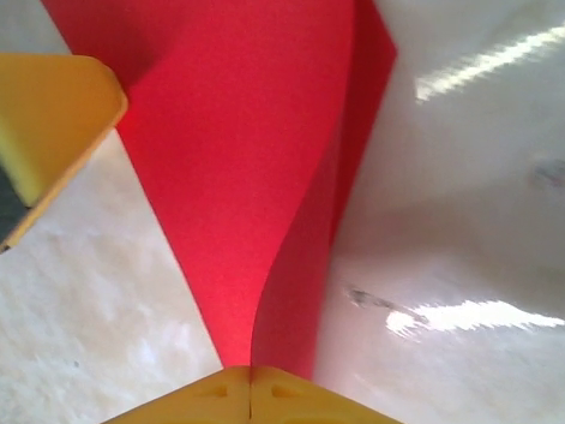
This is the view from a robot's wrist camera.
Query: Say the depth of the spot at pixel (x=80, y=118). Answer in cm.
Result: It's 11.0 cm away.
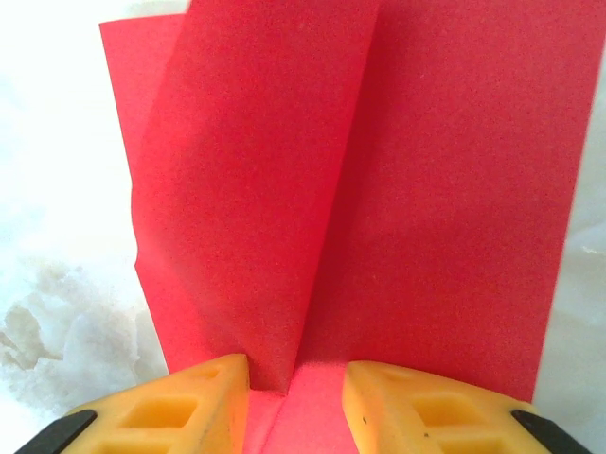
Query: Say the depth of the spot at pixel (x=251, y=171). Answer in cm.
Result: It's 8.1 cm away.
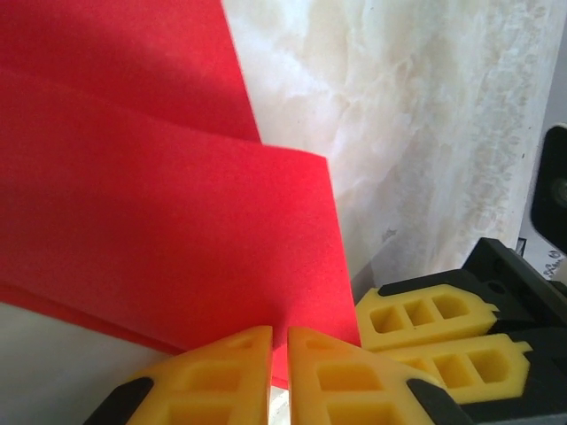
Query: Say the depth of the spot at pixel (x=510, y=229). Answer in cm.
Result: It's 43.7 cm away.
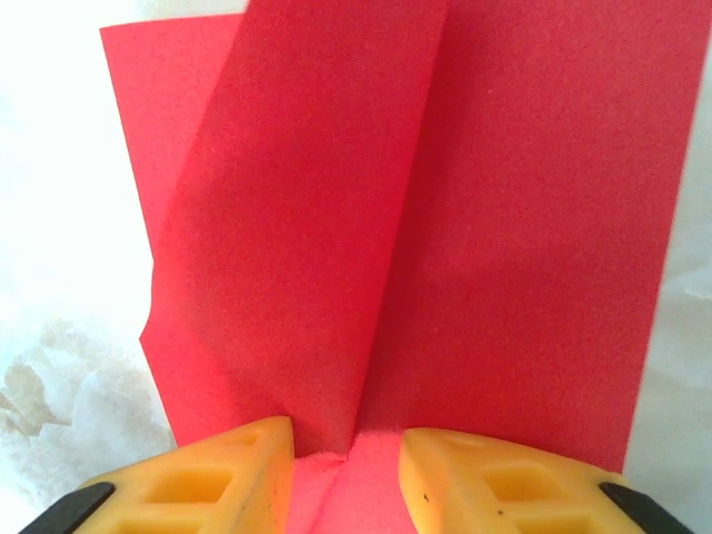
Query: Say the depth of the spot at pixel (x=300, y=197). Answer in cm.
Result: It's 8.0 cm away.
